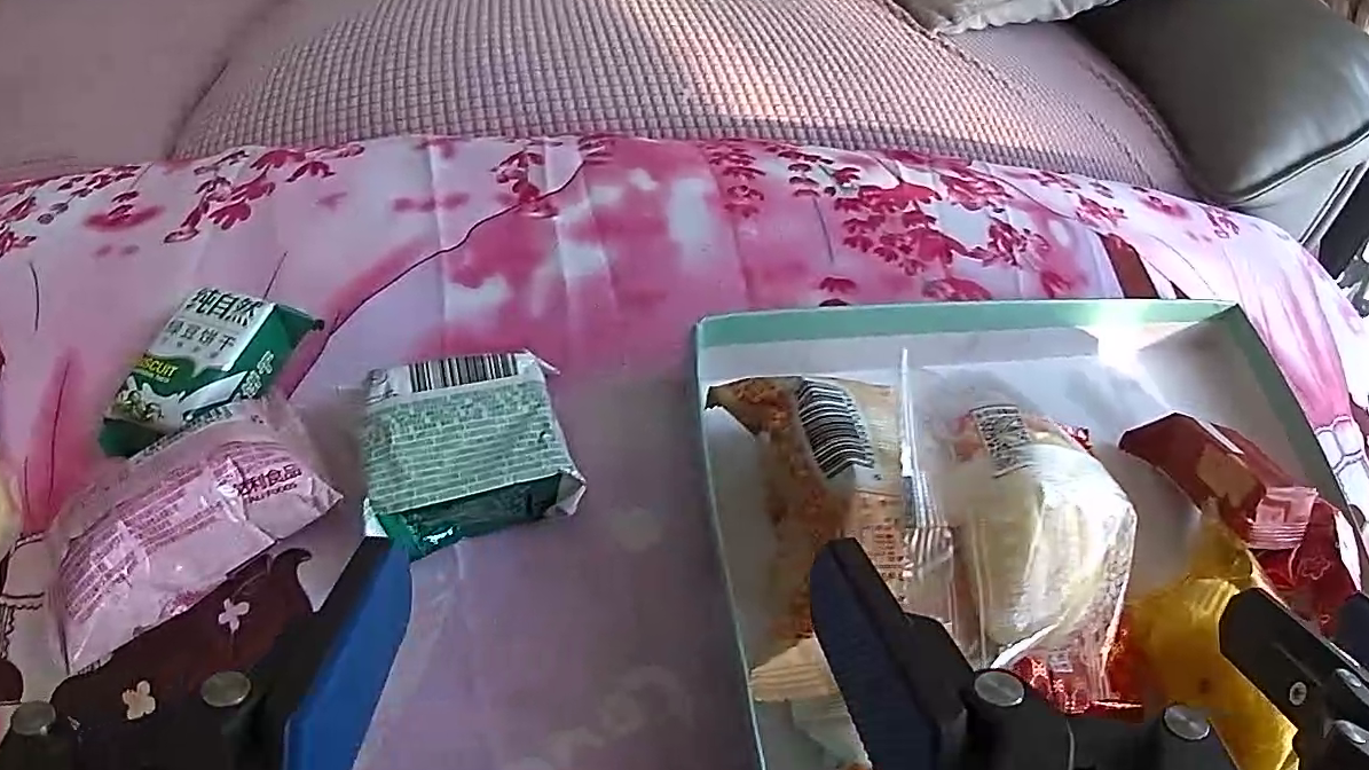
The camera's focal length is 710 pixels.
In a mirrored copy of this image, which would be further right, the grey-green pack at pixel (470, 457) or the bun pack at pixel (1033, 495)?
the grey-green pack

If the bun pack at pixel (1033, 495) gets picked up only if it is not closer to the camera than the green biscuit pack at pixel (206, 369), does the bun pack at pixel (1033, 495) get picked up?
no

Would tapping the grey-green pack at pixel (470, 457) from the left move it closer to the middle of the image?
yes

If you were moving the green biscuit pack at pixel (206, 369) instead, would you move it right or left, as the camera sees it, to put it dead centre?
right

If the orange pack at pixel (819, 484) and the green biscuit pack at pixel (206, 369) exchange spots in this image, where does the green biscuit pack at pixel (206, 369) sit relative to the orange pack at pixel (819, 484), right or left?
right

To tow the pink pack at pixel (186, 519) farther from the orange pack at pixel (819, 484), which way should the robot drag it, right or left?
left

